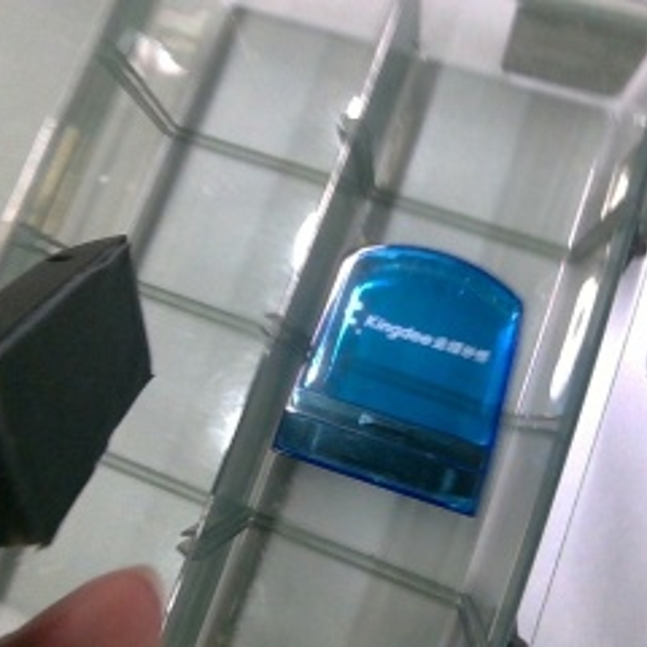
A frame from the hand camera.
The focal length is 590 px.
how wide the small translucent blue case is? A rough figure will do.
0.05 m.

